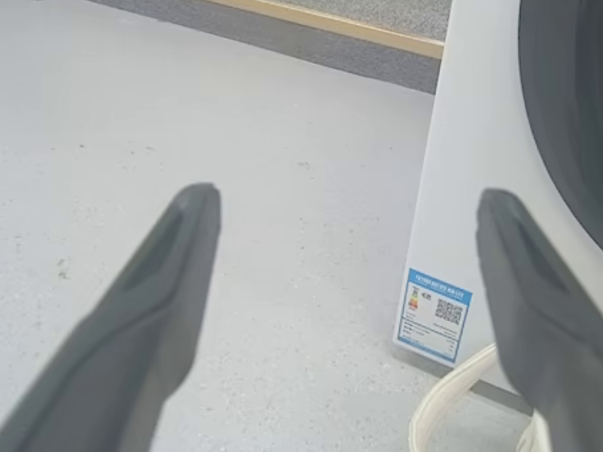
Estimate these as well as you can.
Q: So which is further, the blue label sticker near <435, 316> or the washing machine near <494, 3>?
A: The blue label sticker
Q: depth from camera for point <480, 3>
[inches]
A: Around 16.8in
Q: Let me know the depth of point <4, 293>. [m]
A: Around 0.719m
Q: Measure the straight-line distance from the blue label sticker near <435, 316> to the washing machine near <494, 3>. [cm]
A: Around 30.9cm
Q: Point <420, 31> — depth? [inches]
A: Around 39.9in
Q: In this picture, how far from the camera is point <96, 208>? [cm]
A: Around 82.6cm
